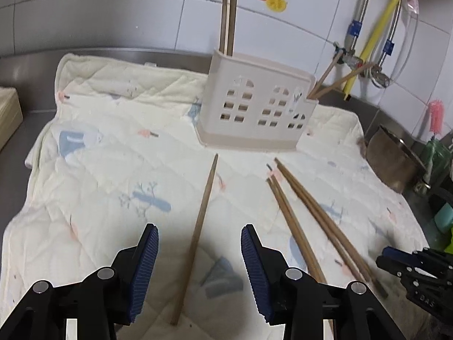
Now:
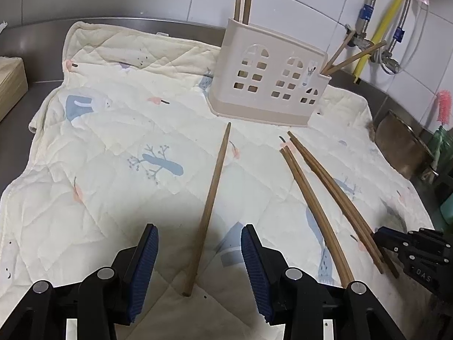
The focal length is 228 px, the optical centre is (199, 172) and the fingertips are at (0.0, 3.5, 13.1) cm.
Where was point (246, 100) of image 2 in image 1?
[232, 130]
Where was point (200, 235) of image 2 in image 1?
[186, 269]
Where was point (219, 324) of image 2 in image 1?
out of view
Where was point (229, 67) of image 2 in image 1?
[215, 99]
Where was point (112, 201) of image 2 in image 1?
[105, 238]
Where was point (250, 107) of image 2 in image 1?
[237, 136]
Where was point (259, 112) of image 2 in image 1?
[246, 141]
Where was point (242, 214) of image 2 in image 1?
[227, 247]
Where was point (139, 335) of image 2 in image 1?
out of view
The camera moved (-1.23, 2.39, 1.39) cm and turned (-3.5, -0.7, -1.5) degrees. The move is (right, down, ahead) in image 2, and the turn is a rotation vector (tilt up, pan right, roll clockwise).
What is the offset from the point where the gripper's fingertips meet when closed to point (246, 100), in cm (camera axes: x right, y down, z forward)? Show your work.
Match in image 1: (232, 130)
Lens distortion: too large to triangulate
Depth by eye ≈ 32.2 cm
Right of the camera ≈ 6.9 cm
Down from the camera ≈ -10.7 cm
From the fingertips = (right, down, depth) - fingertips = (6.9, -10.7, 32.2) - (0.0, 3.5, 13.1) = (6.9, -14.2, 19.1) cm
Between the fingers? no
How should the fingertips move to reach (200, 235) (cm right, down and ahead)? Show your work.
Match in image 1: (186, 269)
Lens distortion: too large to triangulate
Depth by eye ≈ 18.6 cm
Right of the camera ≈ 0.0 cm
Down from the camera ≈ 5.3 cm
From the fingertips = (right, down, depth) - fingertips = (0.0, 5.3, 18.6) - (0.0, 3.5, 13.1) = (0.0, 1.8, 5.5) cm
Between the fingers? no
